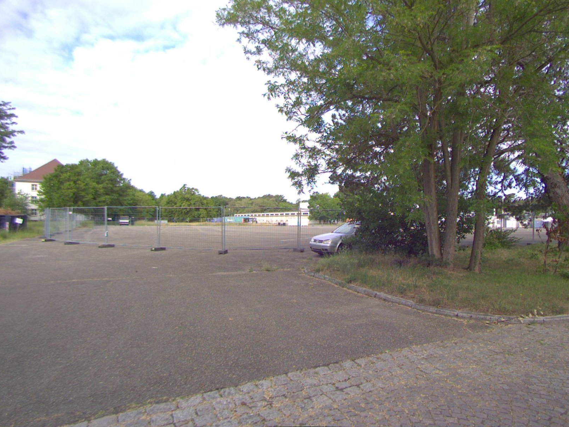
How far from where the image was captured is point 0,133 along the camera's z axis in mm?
80929

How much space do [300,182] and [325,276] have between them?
158 inches

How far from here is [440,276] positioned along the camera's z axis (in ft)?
24.8

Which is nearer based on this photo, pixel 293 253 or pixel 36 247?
pixel 293 253

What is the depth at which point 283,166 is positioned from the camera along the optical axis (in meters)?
11.5

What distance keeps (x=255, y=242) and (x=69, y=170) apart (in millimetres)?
63795

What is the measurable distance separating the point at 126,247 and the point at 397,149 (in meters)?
13.9

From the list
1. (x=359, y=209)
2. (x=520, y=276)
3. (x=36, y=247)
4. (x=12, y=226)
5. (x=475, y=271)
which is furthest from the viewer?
(x=12, y=226)

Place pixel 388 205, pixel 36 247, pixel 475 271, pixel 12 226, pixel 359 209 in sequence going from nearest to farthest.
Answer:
pixel 475 271 < pixel 359 209 < pixel 388 205 < pixel 36 247 < pixel 12 226

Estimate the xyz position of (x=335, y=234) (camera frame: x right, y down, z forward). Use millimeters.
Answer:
(2008, 777, 13606)

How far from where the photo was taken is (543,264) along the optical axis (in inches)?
349

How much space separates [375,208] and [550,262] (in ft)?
15.4

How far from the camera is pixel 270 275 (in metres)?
9.11

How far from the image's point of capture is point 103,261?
1156 cm

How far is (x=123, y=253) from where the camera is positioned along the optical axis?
1393 cm

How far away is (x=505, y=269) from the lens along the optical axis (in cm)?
917

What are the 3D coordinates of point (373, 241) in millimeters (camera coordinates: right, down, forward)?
(2972, 889, 11411)

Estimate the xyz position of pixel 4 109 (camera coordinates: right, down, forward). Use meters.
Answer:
(-56.67, -20.41, 75.65)

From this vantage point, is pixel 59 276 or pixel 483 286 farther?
pixel 59 276

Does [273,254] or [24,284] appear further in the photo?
[273,254]

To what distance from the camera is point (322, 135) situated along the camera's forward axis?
393 inches

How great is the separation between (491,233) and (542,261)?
5033mm

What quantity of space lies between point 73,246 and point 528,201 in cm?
2403
